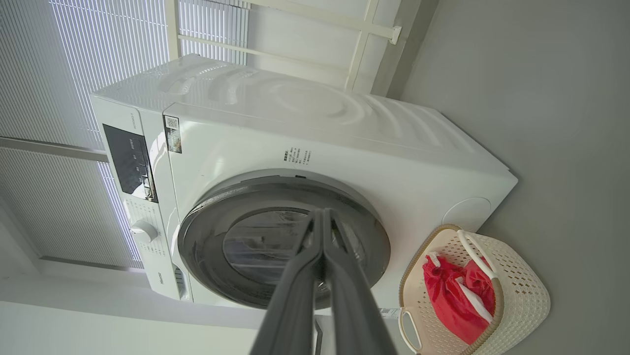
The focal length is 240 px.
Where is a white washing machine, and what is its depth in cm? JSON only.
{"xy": [246, 147], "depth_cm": 44.4}
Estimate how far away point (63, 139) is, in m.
1.511
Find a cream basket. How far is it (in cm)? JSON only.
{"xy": [523, 302], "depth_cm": 38.6}
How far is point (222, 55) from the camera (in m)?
1.238
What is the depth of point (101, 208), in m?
1.832
